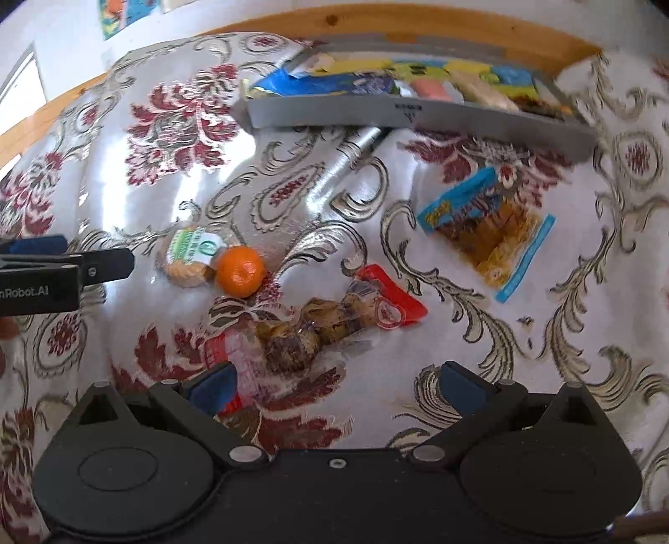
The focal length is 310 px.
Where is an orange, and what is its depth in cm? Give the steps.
Location: (240, 267)
Edge pixels: (228, 294), (251, 248)
Size in the image = sqrt((251 - 228)**2 + (294 - 248)**2) = 51 px
Physical size ~ 3.8 cm
Distance = focal length * physical size / size in the image = 310 * 3.8 / 51 = 23.1 cm
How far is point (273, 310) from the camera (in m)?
0.220
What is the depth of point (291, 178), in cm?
27.3
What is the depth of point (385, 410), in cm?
15.5
